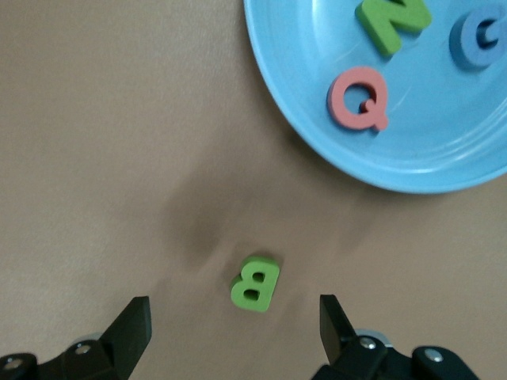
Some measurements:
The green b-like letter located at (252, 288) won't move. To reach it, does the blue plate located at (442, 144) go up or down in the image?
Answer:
down
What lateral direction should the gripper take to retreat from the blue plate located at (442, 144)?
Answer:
left
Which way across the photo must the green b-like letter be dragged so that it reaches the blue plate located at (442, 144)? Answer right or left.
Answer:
right
